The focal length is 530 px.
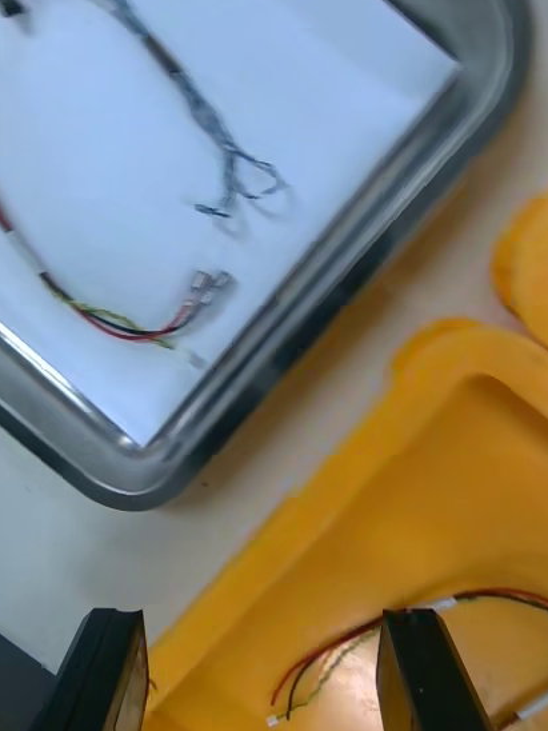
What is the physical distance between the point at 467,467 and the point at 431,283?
84mm

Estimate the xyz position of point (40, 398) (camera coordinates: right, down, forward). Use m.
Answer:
(-0.112, 0.016, 0.249)

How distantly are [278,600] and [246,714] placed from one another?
8.0cm

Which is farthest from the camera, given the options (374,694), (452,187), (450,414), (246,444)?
(374,694)

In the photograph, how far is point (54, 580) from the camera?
0.296 meters

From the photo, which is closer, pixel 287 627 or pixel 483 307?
pixel 483 307

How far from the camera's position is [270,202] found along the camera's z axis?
0.221 metres

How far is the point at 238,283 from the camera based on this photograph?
232 mm

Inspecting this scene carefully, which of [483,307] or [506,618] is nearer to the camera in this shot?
[483,307]

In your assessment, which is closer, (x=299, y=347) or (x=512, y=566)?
(x=299, y=347)

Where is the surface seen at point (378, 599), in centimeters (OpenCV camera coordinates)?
(5.2, 11.6, 26.0)

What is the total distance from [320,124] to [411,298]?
0.080 m

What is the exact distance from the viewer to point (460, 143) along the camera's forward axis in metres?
0.177

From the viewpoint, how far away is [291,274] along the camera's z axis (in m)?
0.227

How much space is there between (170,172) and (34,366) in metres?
0.116

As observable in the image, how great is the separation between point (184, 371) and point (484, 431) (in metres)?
0.137

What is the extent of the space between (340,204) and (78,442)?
160 millimetres

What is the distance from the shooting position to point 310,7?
20.0 cm

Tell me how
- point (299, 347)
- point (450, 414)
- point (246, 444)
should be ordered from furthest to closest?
point (246, 444), point (450, 414), point (299, 347)

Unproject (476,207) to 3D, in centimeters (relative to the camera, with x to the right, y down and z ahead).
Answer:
(8.1, -6.3, 21.1)

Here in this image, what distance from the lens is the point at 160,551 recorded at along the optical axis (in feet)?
0.910

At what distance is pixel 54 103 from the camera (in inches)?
8.89

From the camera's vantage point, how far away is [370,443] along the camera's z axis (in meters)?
0.172
